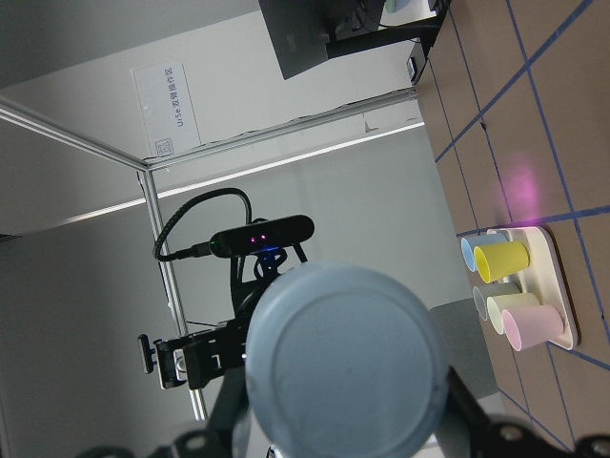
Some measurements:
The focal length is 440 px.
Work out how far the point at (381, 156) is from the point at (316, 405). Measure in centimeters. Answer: 251.1 centimeters
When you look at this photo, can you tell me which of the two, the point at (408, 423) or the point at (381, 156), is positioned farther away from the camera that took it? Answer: the point at (381, 156)
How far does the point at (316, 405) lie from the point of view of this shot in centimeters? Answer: 12.1 centimeters
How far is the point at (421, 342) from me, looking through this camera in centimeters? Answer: 12.1 centimeters
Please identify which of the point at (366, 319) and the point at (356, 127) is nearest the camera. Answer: the point at (366, 319)
